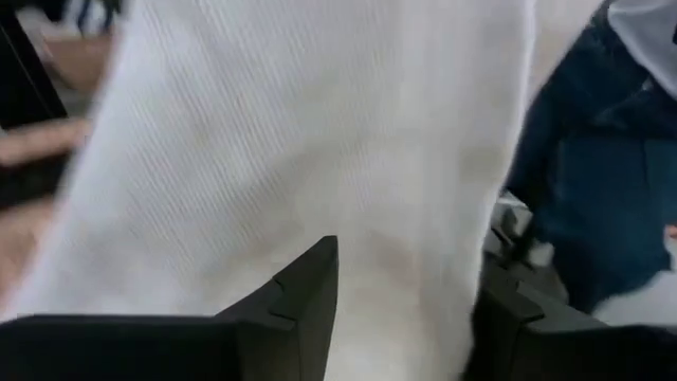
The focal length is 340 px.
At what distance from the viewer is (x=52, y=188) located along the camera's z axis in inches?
14.71

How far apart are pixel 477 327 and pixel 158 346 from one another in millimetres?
60

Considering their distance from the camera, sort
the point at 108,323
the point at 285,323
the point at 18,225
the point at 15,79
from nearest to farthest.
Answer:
the point at 108,323, the point at 285,323, the point at 18,225, the point at 15,79

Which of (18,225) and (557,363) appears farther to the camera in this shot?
(18,225)

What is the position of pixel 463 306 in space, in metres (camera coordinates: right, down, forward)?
(0.028, 0.025, 0.077)

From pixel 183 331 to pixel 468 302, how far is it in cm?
6.0

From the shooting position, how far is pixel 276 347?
0.05 meters

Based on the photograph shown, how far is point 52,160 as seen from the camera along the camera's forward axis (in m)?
0.39

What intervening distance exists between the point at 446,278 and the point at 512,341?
29 millimetres

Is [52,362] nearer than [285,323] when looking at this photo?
Yes

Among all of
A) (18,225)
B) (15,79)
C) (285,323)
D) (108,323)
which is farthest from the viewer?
(15,79)

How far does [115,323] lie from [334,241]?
0.07 m

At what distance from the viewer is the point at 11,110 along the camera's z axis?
2.032ft

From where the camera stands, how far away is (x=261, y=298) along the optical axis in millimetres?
66

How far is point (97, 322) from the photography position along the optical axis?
0.04 m

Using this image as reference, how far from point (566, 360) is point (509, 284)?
26mm

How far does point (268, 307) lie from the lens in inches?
2.46

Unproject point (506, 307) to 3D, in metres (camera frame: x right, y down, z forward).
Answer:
(0.030, 0.021, 0.062)

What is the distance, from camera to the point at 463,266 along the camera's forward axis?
0.08 meters

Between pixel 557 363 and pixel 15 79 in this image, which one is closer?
pixel 557 363

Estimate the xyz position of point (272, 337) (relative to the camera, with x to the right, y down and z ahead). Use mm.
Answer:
(-9, 19, 46)

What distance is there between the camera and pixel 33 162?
38.2 centimetres
